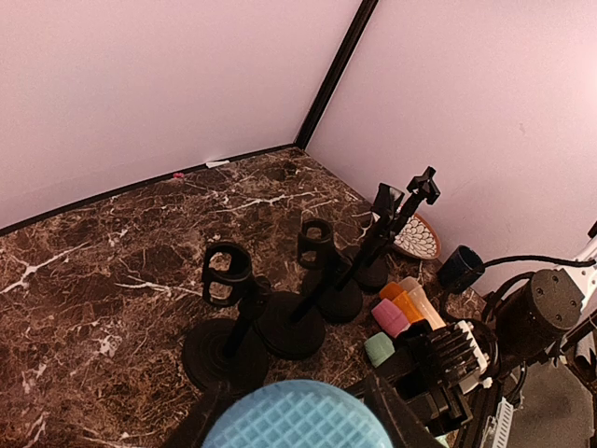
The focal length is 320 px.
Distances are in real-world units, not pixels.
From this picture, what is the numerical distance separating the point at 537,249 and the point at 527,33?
535 mm

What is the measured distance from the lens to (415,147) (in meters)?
0.789

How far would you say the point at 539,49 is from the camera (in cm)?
50.4

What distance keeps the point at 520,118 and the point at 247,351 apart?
2.486ft

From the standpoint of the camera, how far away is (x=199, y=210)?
56.6cm

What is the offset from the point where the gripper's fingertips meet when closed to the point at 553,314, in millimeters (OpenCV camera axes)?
(199, 14, 89)

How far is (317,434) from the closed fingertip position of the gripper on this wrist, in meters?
0.039

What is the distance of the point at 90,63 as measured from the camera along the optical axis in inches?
13.72

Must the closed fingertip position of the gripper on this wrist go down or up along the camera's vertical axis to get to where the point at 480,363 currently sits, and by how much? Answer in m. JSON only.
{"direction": "down", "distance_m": 0.030}

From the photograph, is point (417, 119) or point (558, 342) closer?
point (558, 342)

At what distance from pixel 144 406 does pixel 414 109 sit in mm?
838

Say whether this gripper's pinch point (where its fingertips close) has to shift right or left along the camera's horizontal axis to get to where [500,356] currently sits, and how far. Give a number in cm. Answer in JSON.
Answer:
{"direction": "right", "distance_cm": 18.5}

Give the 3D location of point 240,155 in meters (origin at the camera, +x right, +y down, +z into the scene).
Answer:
(-0.127, -0.175, 0.786)

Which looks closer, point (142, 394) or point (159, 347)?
point (142, 394)

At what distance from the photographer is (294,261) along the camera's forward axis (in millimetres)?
568

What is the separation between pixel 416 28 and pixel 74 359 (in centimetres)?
95.5

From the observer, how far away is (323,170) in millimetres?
871

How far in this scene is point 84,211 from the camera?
45.3 centimetres

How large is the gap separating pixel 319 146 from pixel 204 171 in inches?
17.12

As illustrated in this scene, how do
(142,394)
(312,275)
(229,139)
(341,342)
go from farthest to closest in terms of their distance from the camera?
(229,139) → (312,275) → (341,342) → (142,394)

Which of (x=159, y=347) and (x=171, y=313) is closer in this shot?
(x=159, y=347)

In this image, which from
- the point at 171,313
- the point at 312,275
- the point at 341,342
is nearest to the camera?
the point at 171,313

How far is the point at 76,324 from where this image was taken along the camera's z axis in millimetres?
325

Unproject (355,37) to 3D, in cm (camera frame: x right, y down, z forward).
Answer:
(17.8, -51.3, 76.3)

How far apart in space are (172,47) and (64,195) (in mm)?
305

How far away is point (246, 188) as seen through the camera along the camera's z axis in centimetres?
67.3

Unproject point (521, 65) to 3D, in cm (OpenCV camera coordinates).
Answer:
(54.0, -37.2, 54.7)
